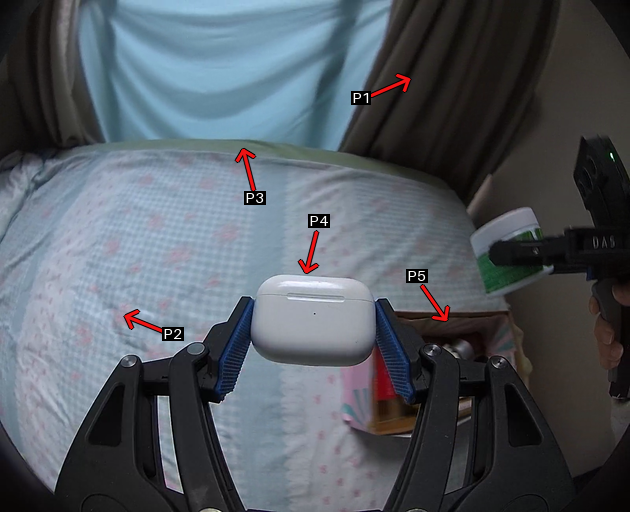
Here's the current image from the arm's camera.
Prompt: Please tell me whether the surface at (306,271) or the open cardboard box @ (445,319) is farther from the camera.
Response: The surface at (306,271)

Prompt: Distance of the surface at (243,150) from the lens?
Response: 24.7 in

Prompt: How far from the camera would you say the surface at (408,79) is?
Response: 22.0 in

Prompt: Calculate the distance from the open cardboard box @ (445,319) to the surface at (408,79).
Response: 25.4 in

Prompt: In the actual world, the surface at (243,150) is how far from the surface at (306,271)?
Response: 16.0 in

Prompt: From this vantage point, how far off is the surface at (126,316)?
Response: 12.2 in

